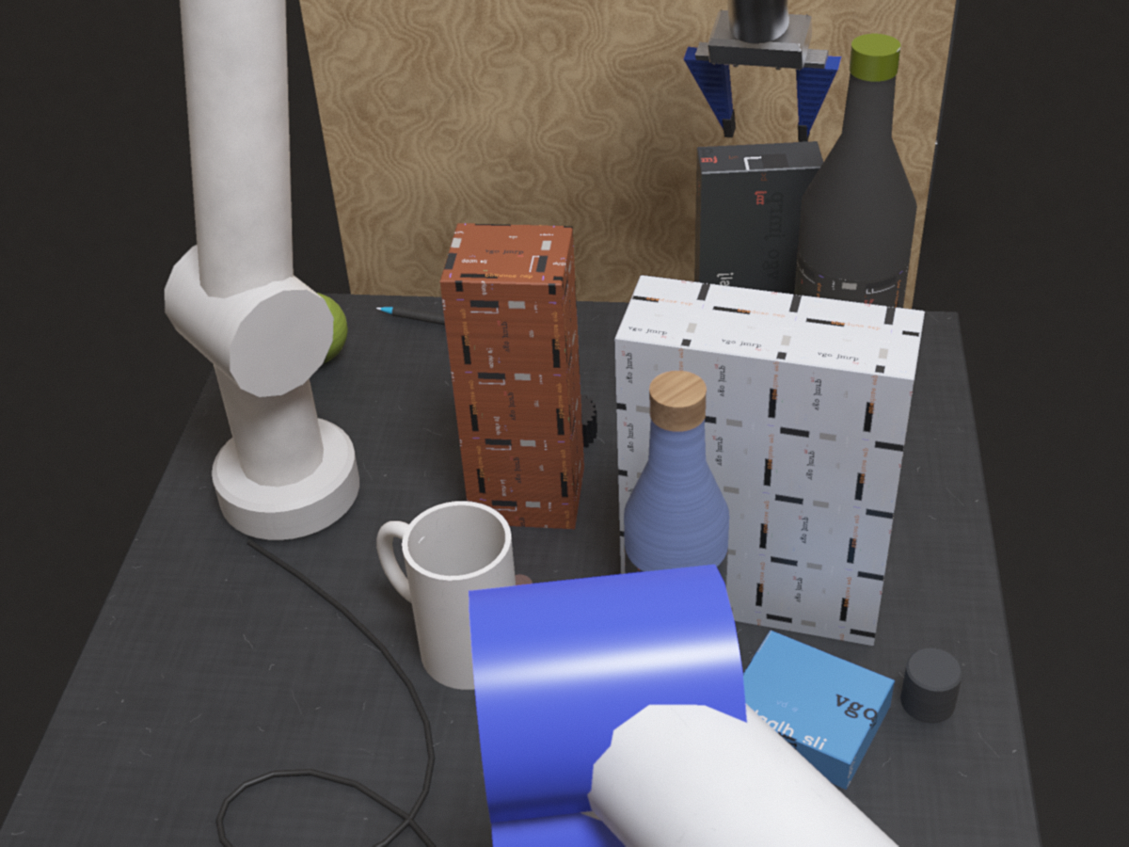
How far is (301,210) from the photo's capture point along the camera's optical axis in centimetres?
293.1

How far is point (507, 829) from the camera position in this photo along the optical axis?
23.07 inches

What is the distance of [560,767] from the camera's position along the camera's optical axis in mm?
559

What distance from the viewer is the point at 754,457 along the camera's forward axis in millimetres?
838

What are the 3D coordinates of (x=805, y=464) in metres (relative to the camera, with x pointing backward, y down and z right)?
(-0.830, 0.024, 0.139)

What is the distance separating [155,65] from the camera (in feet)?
11.29

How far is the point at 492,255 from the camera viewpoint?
0.89 meters

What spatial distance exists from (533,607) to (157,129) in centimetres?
287.3

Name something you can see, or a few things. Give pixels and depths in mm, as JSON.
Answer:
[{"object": "box", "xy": [818, 703], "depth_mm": 851}]

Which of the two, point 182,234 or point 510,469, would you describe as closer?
point 510,469

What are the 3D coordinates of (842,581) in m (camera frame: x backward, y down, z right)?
(-0.884, 0.097, 0.171)

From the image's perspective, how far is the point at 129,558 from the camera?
100.3 centimetres

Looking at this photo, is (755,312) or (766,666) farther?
(766,666)

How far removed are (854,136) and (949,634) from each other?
32.3 cm

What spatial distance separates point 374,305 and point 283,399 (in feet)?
0.90

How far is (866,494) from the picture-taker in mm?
832

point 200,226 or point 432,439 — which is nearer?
point 200,226

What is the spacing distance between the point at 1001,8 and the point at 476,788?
3.09 metres
